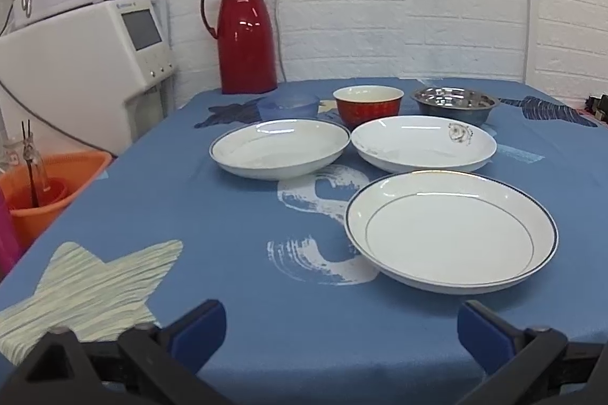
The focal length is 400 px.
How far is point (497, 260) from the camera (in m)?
0.300
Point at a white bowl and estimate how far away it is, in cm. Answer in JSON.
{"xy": [403, 142], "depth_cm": 52.6}
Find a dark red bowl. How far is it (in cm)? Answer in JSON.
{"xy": [358, 104], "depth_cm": 55.1}
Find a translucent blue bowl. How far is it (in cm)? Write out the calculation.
Position in the image: (281, 106)
Edges: (258, 107), (319, 104)
Apparent span = sqrt((319 - 258)**2 + (107 - 104)**2) = 61 px
Actual span ~ 12.1 cm
Distance = focal length * actual span / apparent span = 400 * 12.1 / 61 = 79.3 cm
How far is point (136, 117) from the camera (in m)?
0.812
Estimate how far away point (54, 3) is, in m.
0.621
